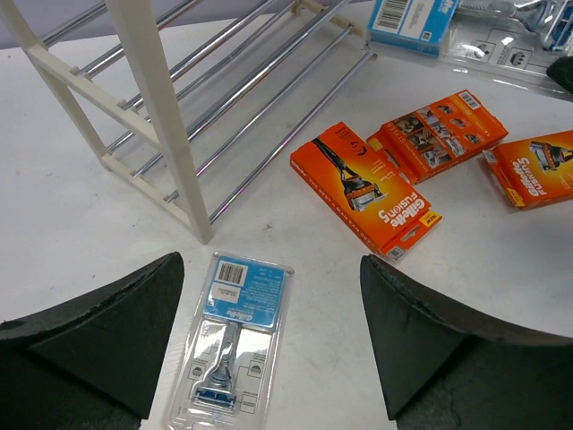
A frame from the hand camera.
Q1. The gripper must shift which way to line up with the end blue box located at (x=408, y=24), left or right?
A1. Easy: right.

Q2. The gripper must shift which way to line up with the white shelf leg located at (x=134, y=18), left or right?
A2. Easy: left.

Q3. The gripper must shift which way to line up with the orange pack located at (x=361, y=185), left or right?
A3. Easy: right.

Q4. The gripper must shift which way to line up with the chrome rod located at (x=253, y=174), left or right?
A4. Easy: left.

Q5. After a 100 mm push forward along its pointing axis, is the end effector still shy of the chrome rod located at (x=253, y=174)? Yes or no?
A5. yes

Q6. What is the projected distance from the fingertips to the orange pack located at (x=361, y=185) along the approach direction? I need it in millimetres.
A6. Close to 250 mm.

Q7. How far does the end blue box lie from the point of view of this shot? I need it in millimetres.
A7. Its depth is about 303 mm.

